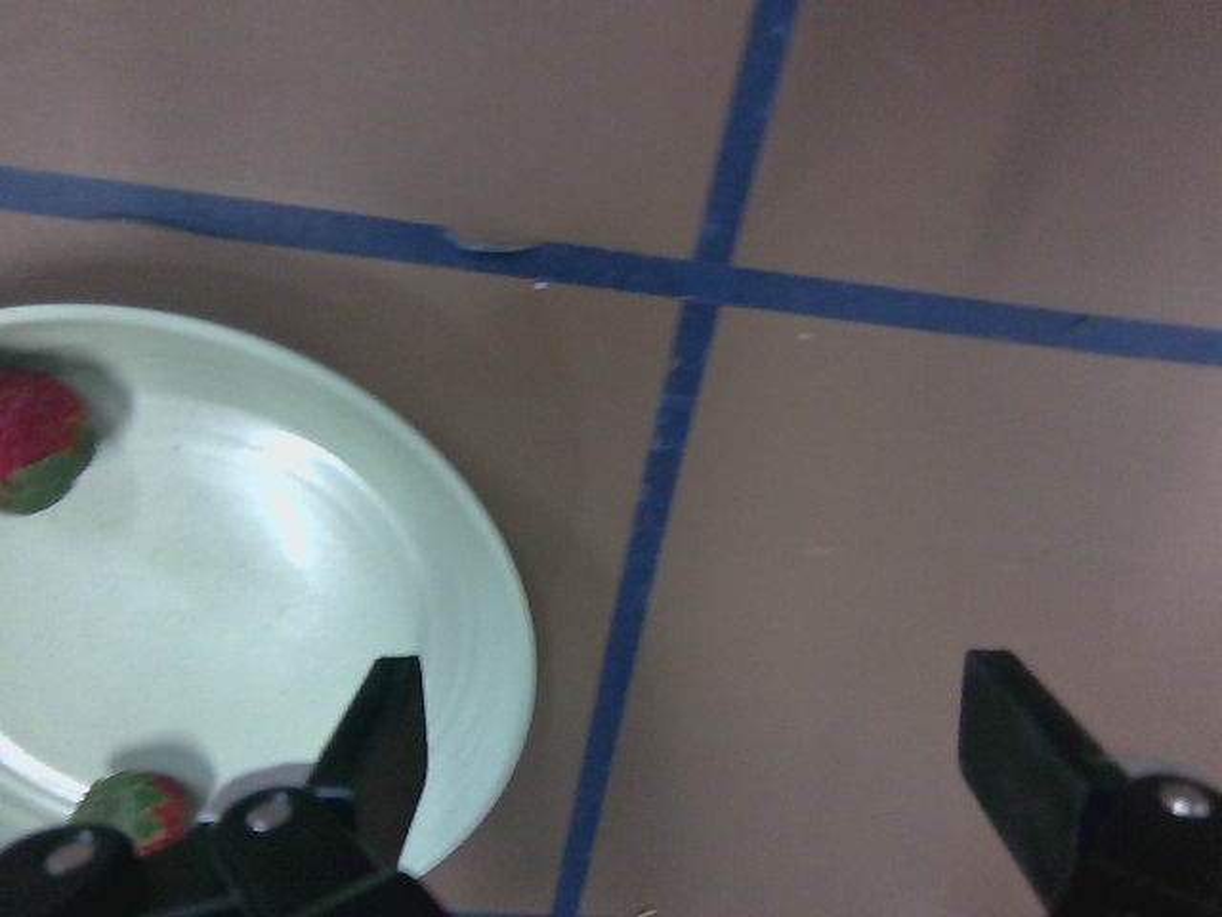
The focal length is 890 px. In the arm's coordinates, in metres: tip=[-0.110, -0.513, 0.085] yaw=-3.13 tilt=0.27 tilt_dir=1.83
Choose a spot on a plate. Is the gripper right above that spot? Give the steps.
Plate: at (260, 535)
Going straight down, the gripper lands at: (652, 450)
Offset right in the picture ~ -0.103 m
Offset up in the picture ~ -0.015 m
Picture right, in the arm's axes = (cos(yaw), sin(yaw)) = (cos(-3.13), sin(-3.13)) = (-1.000, -0.012)
Picture up, in the arm's axes = (-sin(yaw), cos(yaw)) = (0.012, -1.000)
Move = offset right * picture right + offset up * picture up = -0.103 * (-1.000, -0.012) + (-0.015) * (0.012, -1.000) = (0.103, 0.016) m
New position = tip + move = (-0.110, -0.513) + (0.103, 0.016) = (-0.007, -0.497) m
Length of the move = sqrt(0.103**2 + 0.016**2) = 0.104 m
Lined up (within 0.02 m)? 0.104 >= 0.02, so no
